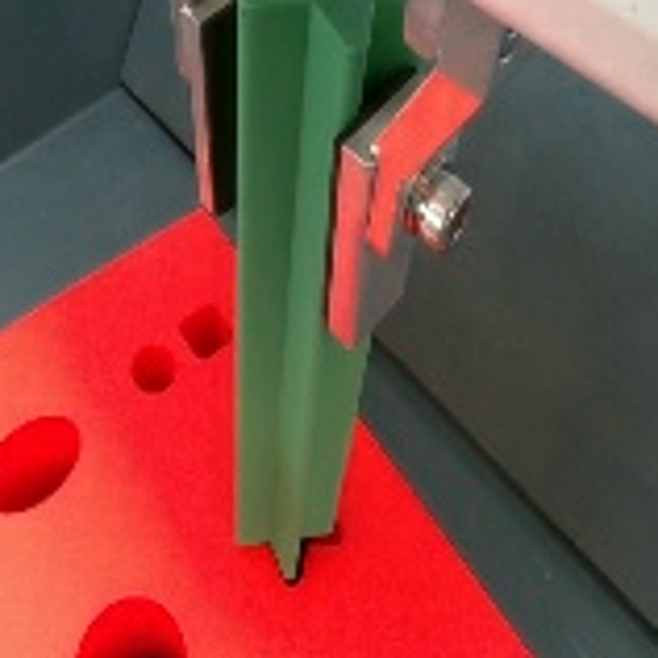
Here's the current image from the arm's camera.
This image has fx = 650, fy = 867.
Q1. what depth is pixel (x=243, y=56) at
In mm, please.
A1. 128 millimetres

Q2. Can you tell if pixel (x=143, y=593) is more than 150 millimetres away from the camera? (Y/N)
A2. Y

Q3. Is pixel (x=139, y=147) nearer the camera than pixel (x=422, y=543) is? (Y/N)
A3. N

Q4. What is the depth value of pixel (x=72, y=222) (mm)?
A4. 346 millimetres

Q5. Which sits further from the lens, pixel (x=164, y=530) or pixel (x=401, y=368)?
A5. Pixel (x=401, y=368)

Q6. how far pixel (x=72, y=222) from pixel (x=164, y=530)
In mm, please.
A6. 179 millimetres

